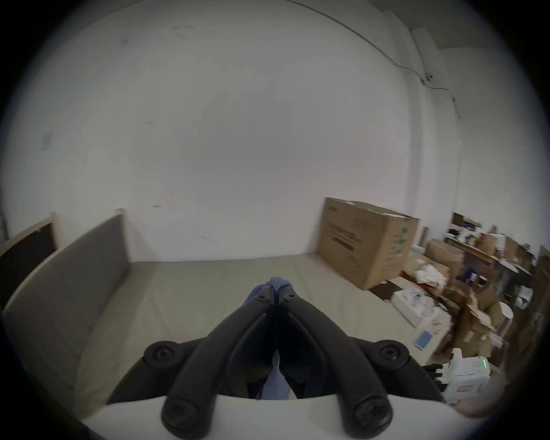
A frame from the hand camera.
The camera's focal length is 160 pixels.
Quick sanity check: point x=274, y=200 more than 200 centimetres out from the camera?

Nope.

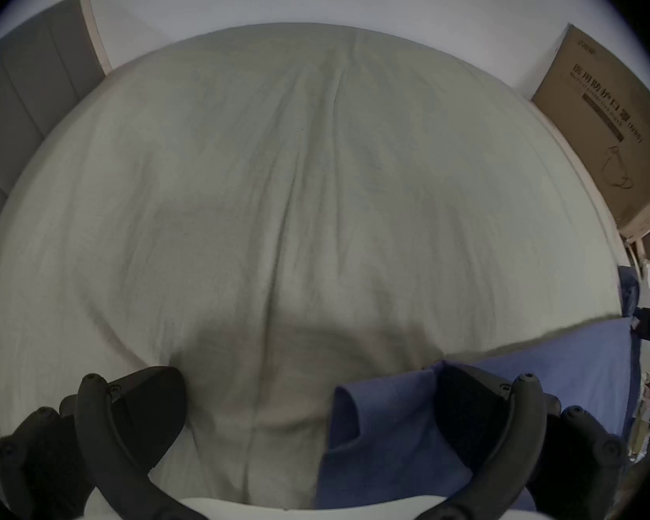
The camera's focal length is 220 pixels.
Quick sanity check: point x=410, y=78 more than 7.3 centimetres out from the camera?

Yep.

